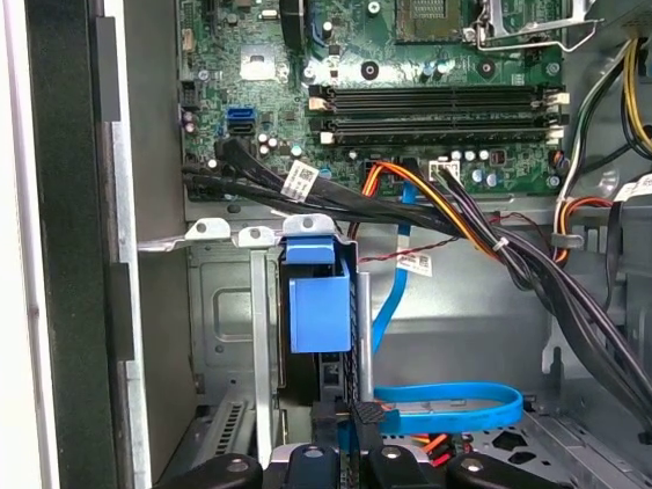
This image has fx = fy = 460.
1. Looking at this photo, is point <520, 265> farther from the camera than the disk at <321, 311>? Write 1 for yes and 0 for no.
1
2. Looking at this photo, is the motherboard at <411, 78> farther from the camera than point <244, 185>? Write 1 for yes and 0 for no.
1
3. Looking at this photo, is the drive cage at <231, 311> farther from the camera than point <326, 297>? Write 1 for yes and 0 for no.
1
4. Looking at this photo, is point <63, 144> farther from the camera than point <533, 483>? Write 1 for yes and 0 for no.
1
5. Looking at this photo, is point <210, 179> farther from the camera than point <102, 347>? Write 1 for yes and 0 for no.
1
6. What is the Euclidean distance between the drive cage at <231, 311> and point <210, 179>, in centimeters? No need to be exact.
10
